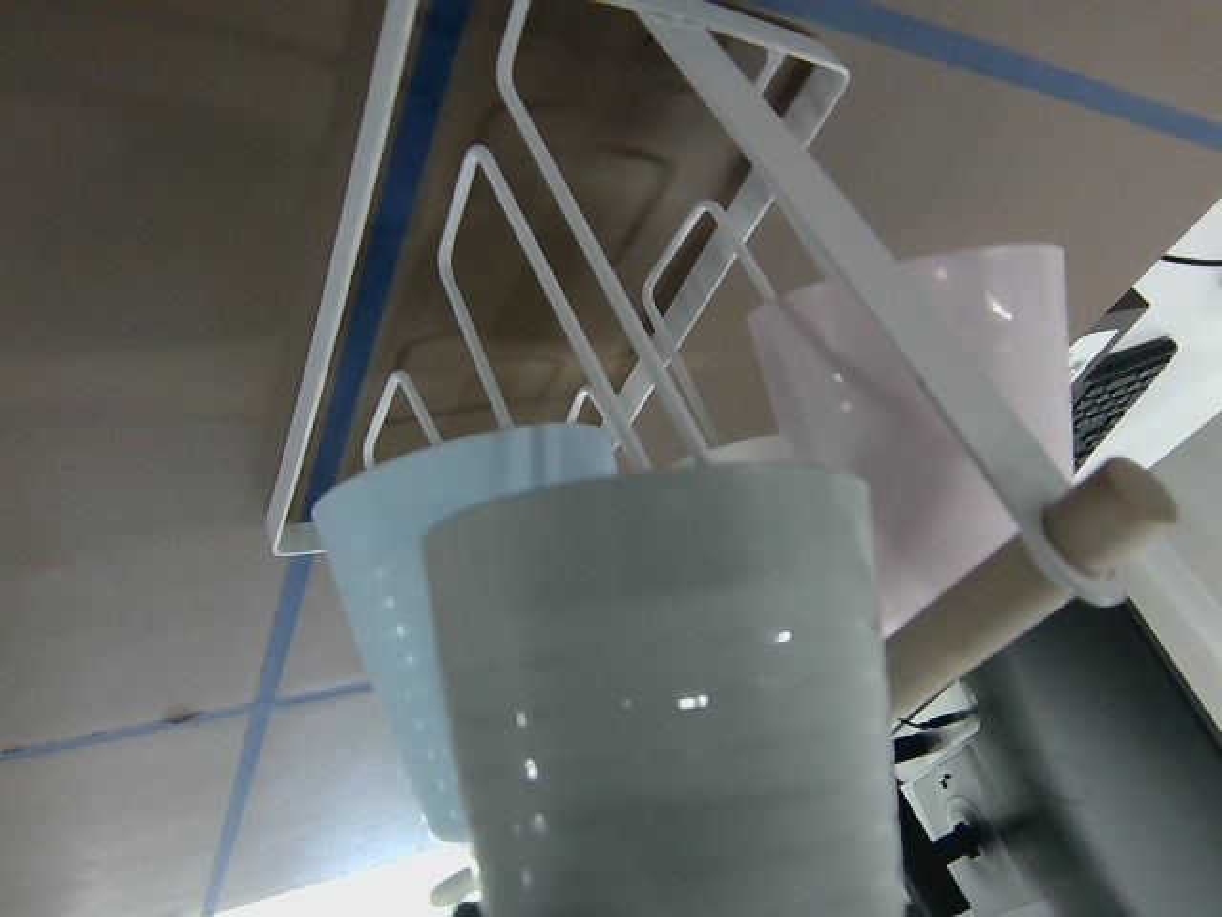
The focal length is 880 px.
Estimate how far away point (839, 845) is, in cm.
10.3
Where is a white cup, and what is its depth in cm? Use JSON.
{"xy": [659, 640], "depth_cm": 9.8}
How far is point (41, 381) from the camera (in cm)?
24.8
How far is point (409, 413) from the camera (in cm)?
32.0
